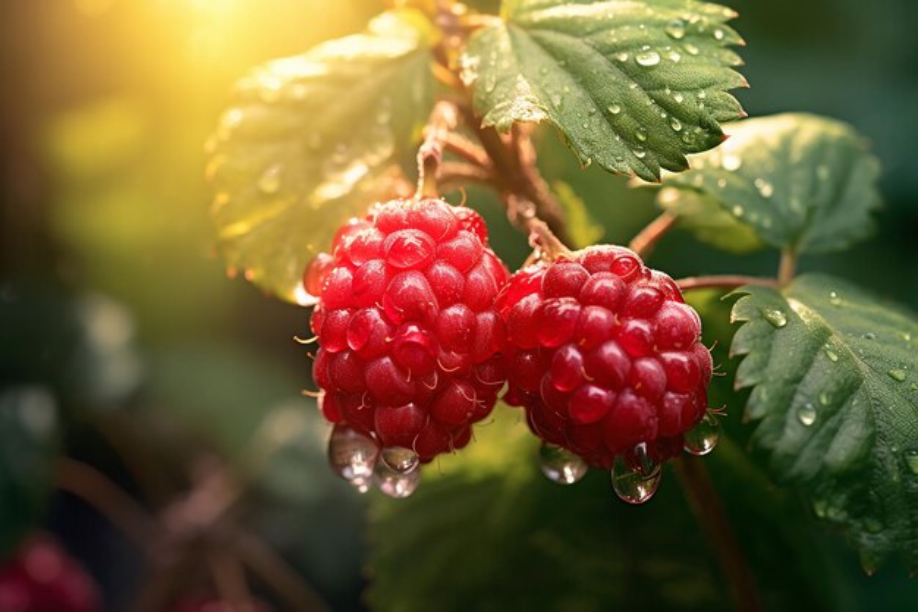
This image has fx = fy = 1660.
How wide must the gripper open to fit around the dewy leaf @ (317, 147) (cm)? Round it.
2 centimetres.

